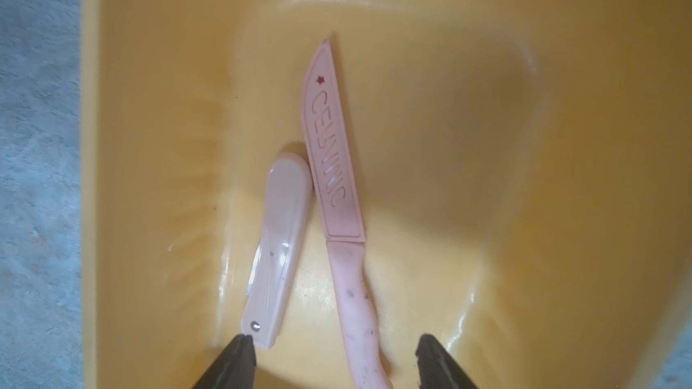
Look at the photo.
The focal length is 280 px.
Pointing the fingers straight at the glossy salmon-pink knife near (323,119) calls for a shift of 1 centimetre to the left and 6 centimetres up.
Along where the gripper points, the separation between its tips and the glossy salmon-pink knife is 7 centimetres.
